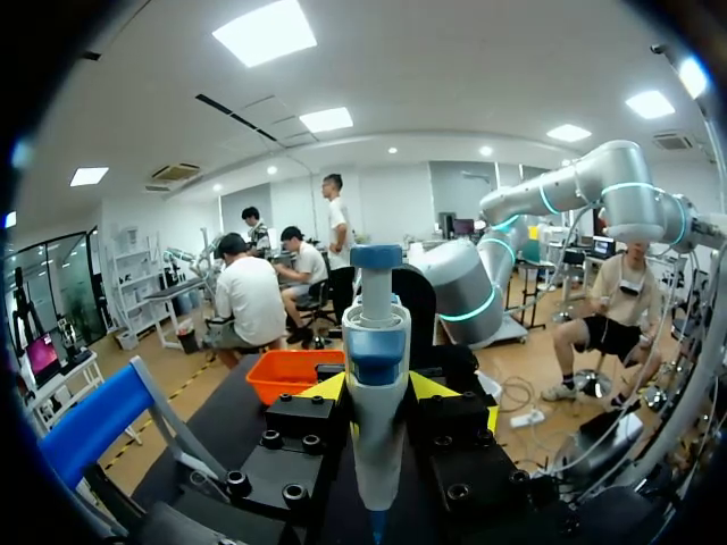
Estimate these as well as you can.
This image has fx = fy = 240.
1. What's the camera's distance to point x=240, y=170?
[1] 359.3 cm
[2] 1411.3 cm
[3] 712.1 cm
1
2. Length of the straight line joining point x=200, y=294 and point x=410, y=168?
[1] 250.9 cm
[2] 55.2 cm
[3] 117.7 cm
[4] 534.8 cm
4
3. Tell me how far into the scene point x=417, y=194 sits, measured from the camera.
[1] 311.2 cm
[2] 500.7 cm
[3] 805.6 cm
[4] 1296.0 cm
2
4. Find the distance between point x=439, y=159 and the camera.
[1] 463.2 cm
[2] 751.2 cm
1
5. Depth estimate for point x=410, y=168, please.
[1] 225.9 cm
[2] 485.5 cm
2
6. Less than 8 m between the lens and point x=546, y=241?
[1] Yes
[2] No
1
